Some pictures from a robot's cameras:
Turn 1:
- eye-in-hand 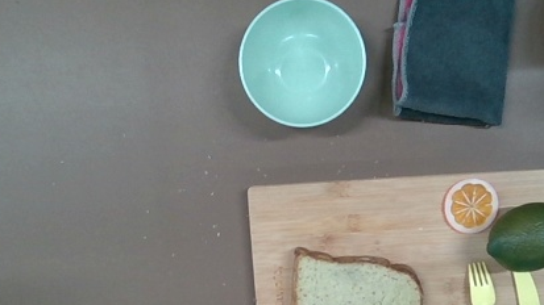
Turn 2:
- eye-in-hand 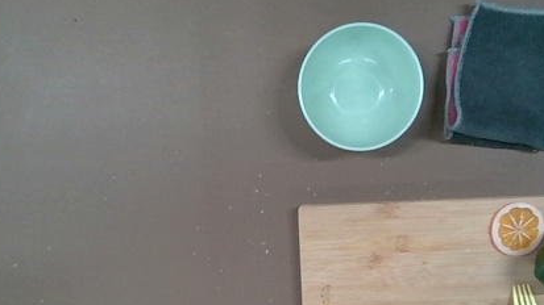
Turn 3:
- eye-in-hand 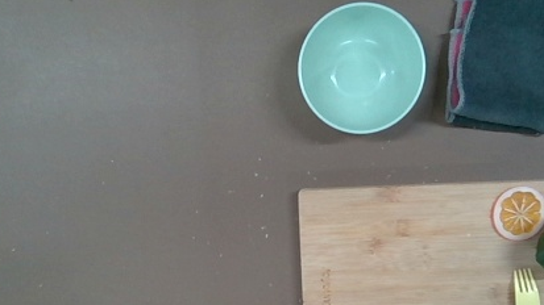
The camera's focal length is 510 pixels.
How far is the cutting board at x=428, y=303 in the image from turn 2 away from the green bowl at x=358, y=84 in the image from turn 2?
Around 247 millimetres.
